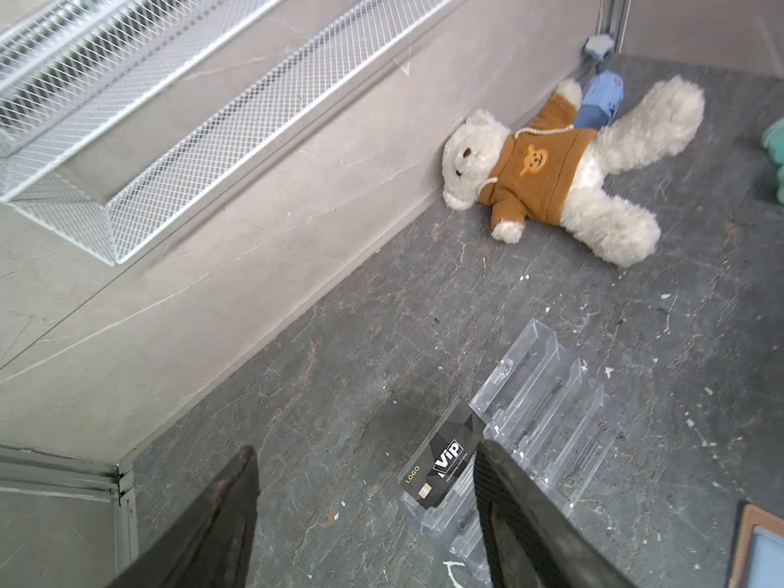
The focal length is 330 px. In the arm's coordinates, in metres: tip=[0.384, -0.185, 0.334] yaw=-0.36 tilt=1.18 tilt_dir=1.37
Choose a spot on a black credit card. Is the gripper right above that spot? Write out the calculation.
Black credit card: pixel (434, 468)
Spot straight below the gripper: (482, 534)
Gap right in the picture ≈ -0.022 m
Gap up in the picture ≈ 0.041 m
Picture right, in the arm's axes = (cos(yaw), sin(yaw)) = (cos(-0.36), sin(-0.36)) = (0.936, -0.352)
Picture up, in the arm's axes = (-sin(yaw), cos(yaw)) = (0.352, 0.936)
Move = gap right × picture right + gap up × picture up = -0.022 × (0.936, -0.352) + 0.041 × (0.352, 0.936) = (-0.006, 0.046) m
Goal = tip + move = (0.384, -0.185) + (-0.006, 0.046) = (0.378, -0.139) m
Distance to move = √((-0.006)² + 0.046²) = 0.046 m
Lined up (within 0.02 m)? 0.046 ≥ 0.02, so no
